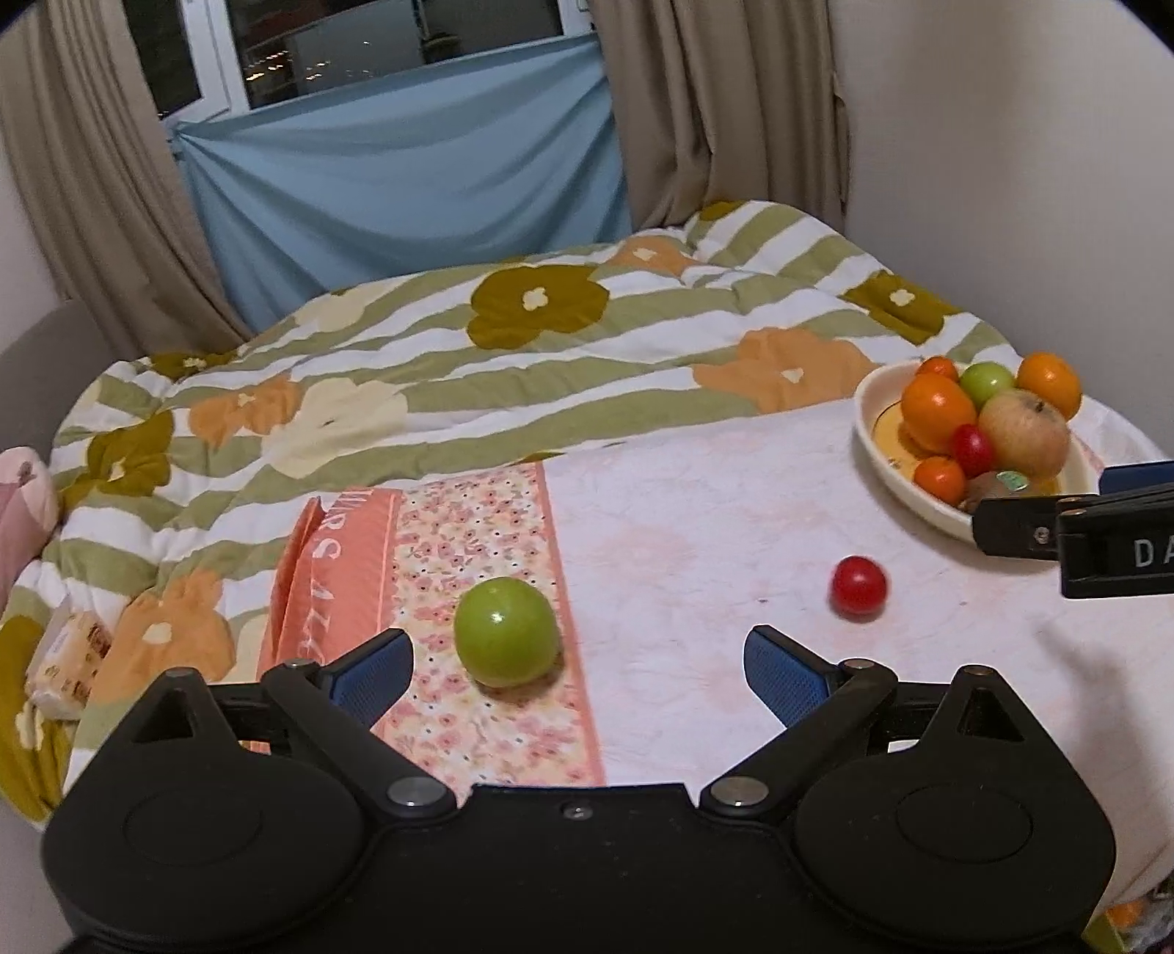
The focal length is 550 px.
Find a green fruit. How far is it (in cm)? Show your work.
Position in the image: (503, 627)
Opposite edges: (494, 578), (516, 685)
Span in the image = √((516 - 494)² + (685 - 578)²) = 109 px
True span ≈ 5.3 cm
Distance = focal length × true span / span in the image = 550 × 5.3 / 109 = 26.7 cm
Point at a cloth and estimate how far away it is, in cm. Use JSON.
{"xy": [727, 104], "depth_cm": 99.0}
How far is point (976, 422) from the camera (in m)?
0.308
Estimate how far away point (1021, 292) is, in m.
0.792
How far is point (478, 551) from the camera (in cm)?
34.5
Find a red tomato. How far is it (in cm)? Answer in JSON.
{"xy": [858, 581], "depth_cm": 25.9}
